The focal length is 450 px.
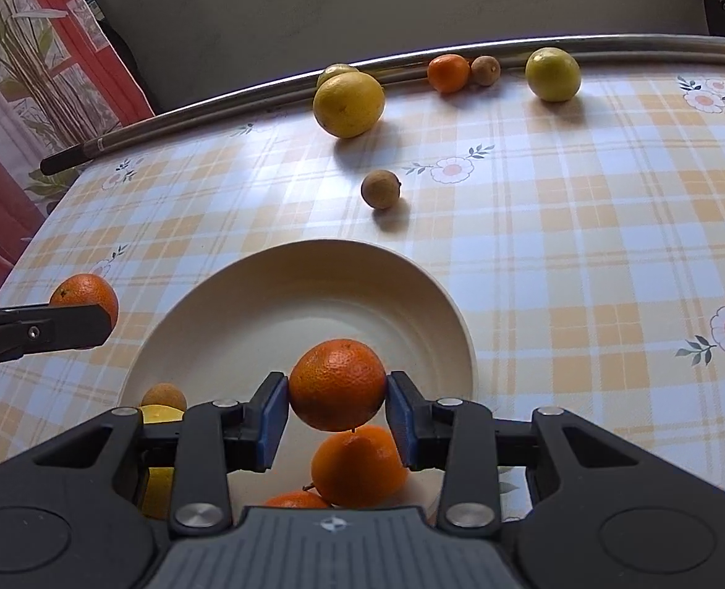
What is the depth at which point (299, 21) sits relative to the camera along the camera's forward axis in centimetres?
130.3

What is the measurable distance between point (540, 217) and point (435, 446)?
212mm

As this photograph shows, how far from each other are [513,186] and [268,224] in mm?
181

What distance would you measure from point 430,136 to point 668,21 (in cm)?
132.7

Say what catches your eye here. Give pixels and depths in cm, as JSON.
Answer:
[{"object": "cream plate", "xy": [399, 287], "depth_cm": 24.6}]

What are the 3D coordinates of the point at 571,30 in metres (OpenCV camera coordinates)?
(0.662, -0.799, 1.151)

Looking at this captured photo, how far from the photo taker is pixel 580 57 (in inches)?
13.92

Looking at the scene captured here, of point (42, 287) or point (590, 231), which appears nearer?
point (590, 231)

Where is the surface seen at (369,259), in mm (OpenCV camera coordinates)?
(4, -19, 256)

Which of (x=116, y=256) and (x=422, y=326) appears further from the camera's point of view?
(x=116, y=256)

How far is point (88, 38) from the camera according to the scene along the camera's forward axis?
0.780 meters

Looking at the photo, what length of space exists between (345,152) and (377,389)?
27.9cm

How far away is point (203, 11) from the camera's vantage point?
4.247 ft

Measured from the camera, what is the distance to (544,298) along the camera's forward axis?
0.235 metres

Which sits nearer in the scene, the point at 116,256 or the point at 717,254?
the point at 717,254

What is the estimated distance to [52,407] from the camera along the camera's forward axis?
290 millimetres

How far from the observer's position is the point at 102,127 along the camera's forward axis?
0.869 metres

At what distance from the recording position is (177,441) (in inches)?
3.08
